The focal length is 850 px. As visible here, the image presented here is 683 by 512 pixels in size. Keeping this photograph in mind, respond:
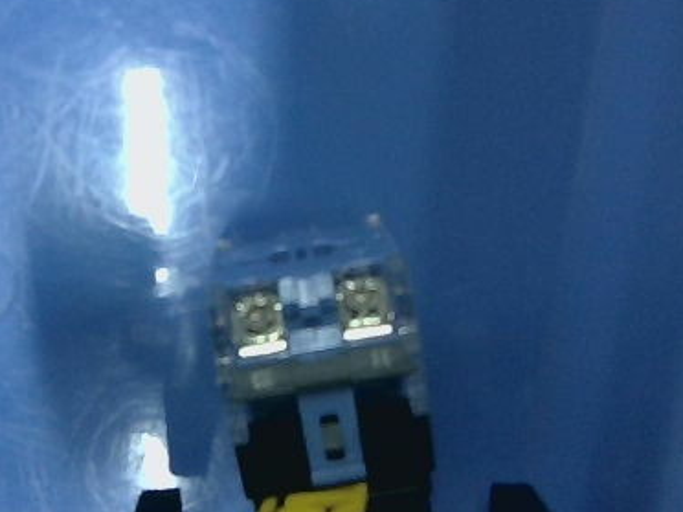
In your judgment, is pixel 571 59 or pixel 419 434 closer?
pixel 419 434

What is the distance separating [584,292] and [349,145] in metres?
0.052

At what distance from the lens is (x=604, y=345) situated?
16.5 cm

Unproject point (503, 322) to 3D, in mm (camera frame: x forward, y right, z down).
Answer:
(162, 30, 12)

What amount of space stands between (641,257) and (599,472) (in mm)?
45

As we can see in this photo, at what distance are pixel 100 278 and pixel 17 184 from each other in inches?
0.88

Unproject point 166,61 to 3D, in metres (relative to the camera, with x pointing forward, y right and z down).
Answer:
(0.142, -0.030, -0.033)

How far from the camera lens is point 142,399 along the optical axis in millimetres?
161

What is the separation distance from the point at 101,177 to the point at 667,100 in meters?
0.100

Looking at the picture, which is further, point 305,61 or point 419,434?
point 305,61

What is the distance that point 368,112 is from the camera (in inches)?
5.83

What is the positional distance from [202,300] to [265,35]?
1.94 inches

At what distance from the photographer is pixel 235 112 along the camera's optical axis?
0.146 metres

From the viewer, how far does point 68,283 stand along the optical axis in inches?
6.01

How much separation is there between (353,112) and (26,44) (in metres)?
0.057

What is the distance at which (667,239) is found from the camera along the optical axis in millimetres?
160

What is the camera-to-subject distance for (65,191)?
14.7cm

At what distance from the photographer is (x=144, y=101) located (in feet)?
0.472

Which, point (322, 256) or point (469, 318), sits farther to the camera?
point (469, 318)

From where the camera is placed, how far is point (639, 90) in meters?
0.151

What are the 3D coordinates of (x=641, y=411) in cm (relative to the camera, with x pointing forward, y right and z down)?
(17.1, 5.8, 3.0)
